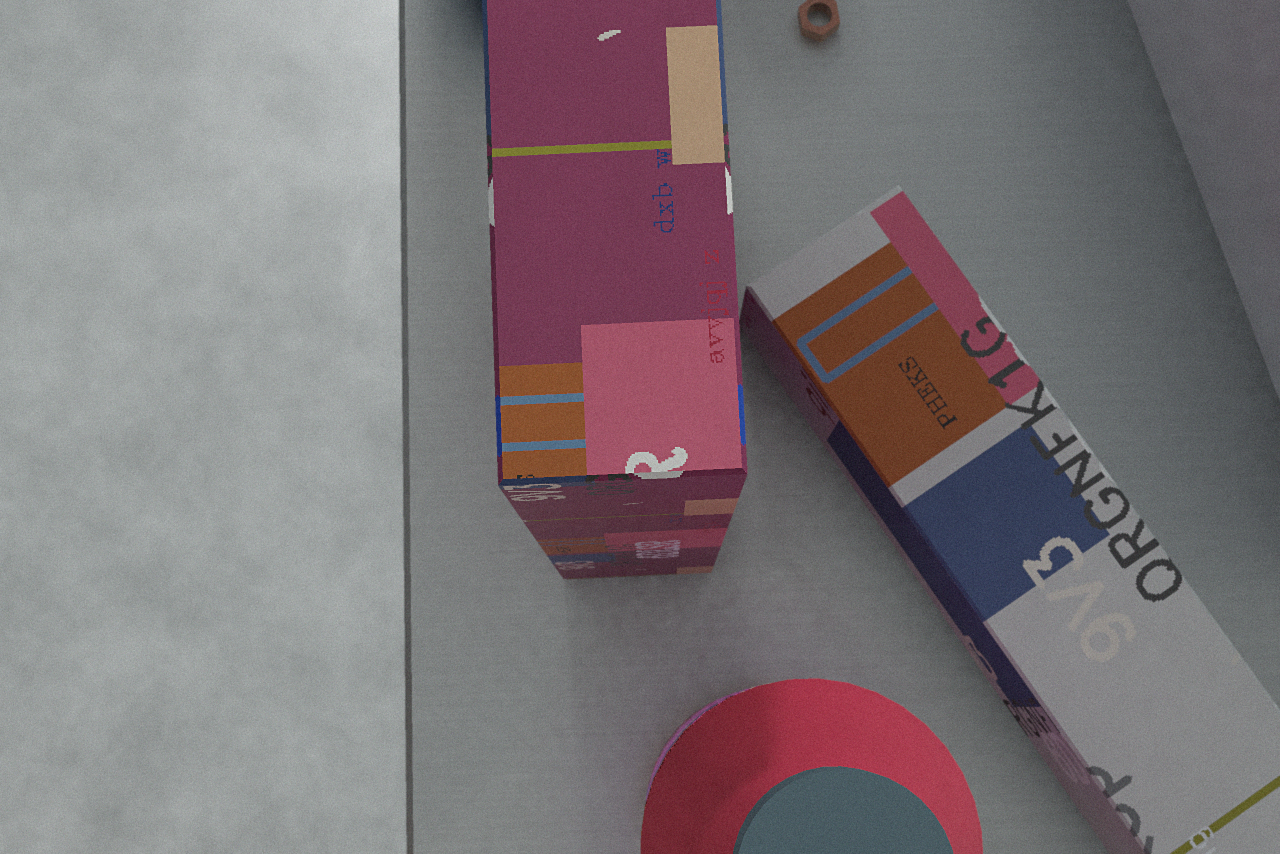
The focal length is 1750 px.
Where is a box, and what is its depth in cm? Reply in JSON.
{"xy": [614, 281], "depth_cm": 25.2}
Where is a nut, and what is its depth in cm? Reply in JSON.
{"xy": [818, 30], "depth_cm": 43.8}
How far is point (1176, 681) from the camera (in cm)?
37.6
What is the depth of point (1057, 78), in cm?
44.0
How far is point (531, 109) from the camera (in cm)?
25.7
